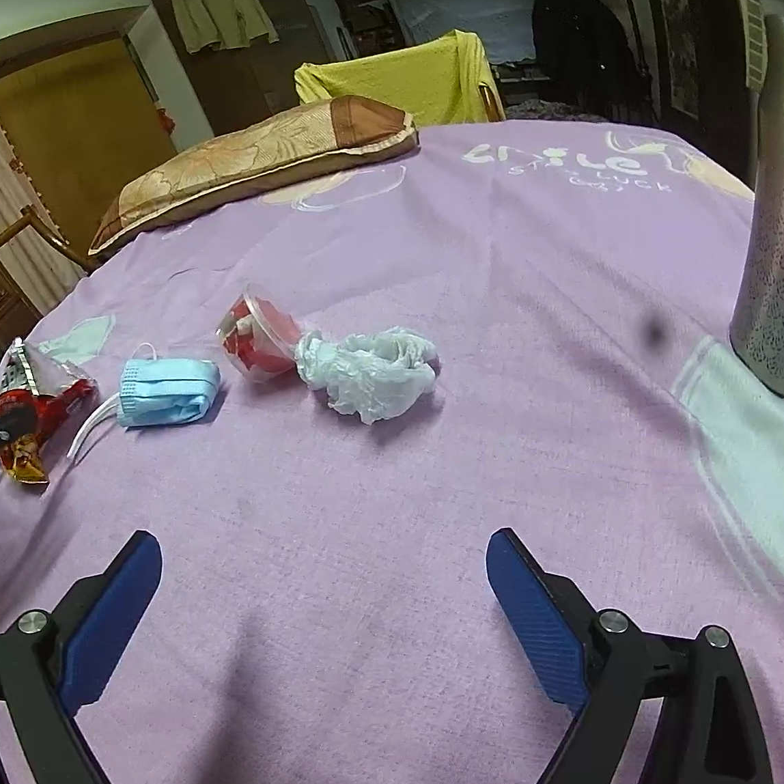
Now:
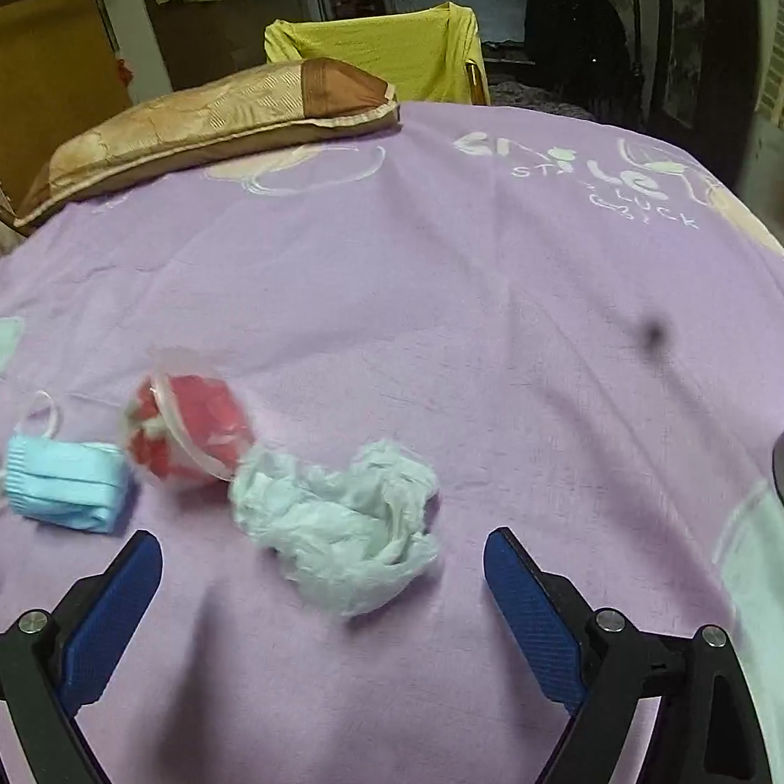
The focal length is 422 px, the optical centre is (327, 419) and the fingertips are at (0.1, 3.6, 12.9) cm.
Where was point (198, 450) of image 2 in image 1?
[274, 335]
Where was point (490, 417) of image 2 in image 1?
[477, 319]
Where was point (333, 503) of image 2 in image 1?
[363, 352]
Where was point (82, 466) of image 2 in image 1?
[185, 369]
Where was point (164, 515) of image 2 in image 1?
[245, 402]
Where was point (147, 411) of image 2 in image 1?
[240, 315]
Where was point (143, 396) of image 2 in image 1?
[236, 310]
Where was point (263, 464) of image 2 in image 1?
[316, 334]
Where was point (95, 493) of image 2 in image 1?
[195, 386]
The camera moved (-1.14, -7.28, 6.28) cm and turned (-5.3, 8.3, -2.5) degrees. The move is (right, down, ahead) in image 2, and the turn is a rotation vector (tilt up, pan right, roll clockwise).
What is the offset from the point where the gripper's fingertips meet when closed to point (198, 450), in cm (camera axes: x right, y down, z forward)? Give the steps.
Match in image 1: (274, 335)
Lens distortion: small
Without the rotation = (274, 335) rotated by (5.3, -8.3, 2.5) degrees = (213, 287)
Shift in y = 287 − 450 = -163 px
Pixels from centre = 287 − 419 = -132 px
Depth = (focal length × move down − pixels from centre × move ahead) / shift = (422 × (-7.28) − (-132) × 6.28) / (-163) = (-3072.16 − (-828.96)) / (-163) = -2243.2 / (-163) = 13.8 cm
Right of the camera = (x − centre x) × depth / focal length = (198 − 327) × 13.8 / 422 = -4.2 cm
Down from the camera = (y − centre y) × depth / focal length = (450 − 419) × 13.8 / 422 = 1.0 cm
Offset = (right, down, depth) − fingertips = (-4.2, 1.0, 13.8) − (0.1, 3.6, 12.9) = (-4.3, -2.6, 0.9) cm
Between the fingers? no
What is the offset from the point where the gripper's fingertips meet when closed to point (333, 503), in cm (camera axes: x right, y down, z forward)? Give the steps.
Match in image 1: (363, 352)
Lens distortion: small
Without the rotation = (363, 352) rotated by (5.3, -8.3, 2.5) degrees = (306, 312)
Shift in y = 312 − 503 = -191 px
Pixels from centre = 312 − 419 = -107 px
Depth = (focal length × move down − pixels from centre × move ahead) / shift = (422 × (-7.28) − (-107) × 6.28) / (-191) = (-3072.16 − (-671.96)) / (-191) = -2400.2 / (-191) = 12.6 cm
Right of the camera = (x − centre x) × depth / focal length = (333 − 327) × 12.6 / 422 = 0.2 cm
Down from the camera = (y − centre y) × depth / focal length = (503 − 419) × 12.6 / 422 = 2.5 cm
Offset = (right, down, depth) − fingertips = (0.2, 2.5, 12.6) − (0.1, 3.6, 12.9) = (0.1, -1.1, -0.3) cm
Between the fingers? maybe
